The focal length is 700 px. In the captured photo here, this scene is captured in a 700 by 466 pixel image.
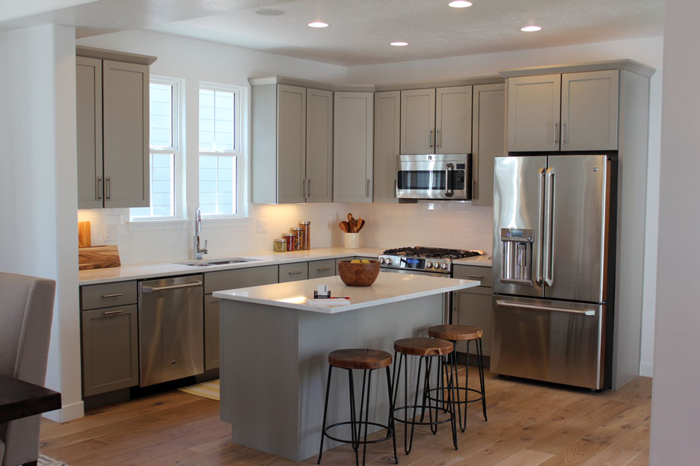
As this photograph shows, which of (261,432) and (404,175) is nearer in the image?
(261,432)

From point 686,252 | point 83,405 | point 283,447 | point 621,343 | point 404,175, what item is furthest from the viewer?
point 404,175

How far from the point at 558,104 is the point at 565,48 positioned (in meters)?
0.90

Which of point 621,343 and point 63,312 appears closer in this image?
point 63,312

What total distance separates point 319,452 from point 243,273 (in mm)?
2035

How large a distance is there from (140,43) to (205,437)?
3064mm

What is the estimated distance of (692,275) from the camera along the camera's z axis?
2.17 metres

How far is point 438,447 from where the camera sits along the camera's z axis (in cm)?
405

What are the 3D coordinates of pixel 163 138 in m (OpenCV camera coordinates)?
(-1.52, -0.77, 5.71)

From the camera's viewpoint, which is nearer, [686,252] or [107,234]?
[686,252]

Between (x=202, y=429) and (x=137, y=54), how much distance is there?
2628 mm

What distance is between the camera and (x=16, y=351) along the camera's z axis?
290 centimetres

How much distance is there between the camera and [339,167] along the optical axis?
6766mm

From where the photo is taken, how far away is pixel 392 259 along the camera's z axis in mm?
6227

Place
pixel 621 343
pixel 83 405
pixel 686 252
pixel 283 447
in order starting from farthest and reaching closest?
pixel 621 343 > pixel 83 405 > pixel 283 447 > pixel 686 252

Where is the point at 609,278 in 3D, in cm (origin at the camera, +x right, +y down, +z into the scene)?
(194, 34, 526)

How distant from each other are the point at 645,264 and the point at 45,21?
4.70 m

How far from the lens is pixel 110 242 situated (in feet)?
17.4

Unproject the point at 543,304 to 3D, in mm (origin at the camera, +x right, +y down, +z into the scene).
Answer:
(1470, 543, 5344)

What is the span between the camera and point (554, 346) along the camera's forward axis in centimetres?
534

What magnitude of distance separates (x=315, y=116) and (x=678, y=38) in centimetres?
460

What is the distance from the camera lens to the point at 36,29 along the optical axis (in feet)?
14.4

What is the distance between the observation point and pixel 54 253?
435 centimetres
